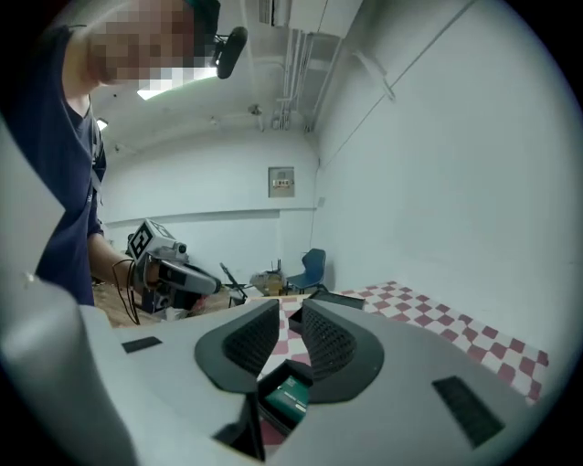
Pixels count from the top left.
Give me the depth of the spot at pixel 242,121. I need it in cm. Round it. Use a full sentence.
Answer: The z-distance from the camera to the spot at pixel 242,121 is 195 centimeters.
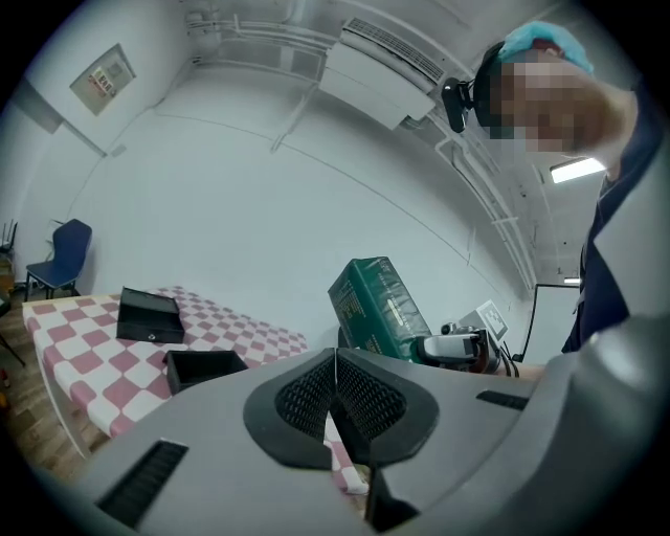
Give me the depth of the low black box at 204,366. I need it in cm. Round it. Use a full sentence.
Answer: The z-distance from the camera to the low black box at 204,366 is 33 centimeters.
